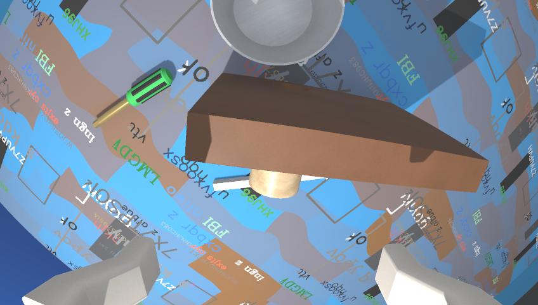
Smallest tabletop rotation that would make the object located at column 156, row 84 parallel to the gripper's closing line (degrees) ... 28
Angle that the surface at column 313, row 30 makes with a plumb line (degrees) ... 15
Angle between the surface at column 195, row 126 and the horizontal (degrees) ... 0
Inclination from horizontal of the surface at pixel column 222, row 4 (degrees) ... 77
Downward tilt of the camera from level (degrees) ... 67
